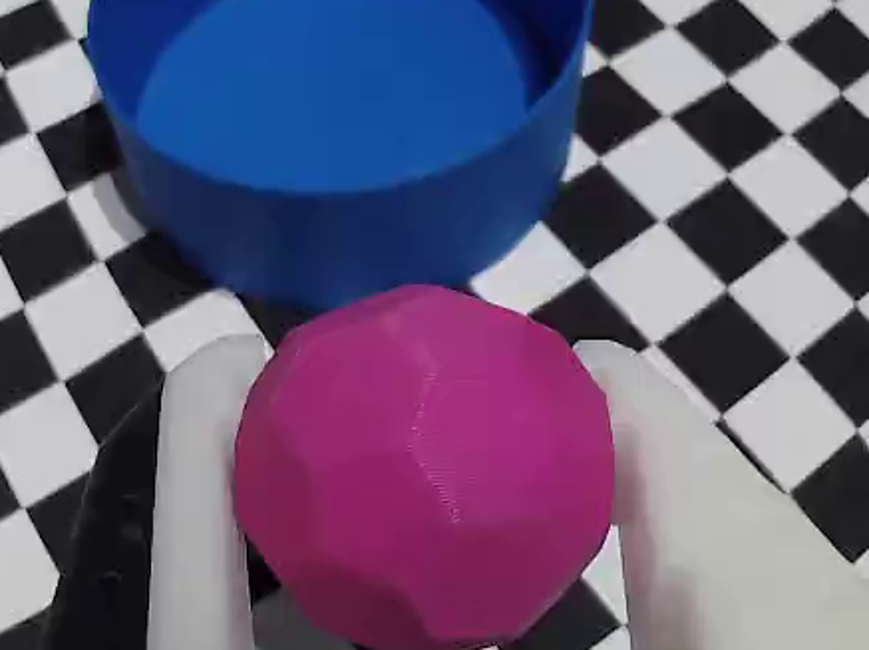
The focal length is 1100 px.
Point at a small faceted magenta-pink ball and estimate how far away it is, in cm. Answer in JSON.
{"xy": [424, 466], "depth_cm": 8.2}
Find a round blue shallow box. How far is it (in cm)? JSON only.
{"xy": [337, 38], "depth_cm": 25.2}
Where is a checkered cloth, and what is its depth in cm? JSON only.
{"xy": [786, 217], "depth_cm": 22.5}
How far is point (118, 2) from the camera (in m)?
0.218
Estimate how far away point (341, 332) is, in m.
0.094
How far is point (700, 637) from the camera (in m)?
0.072
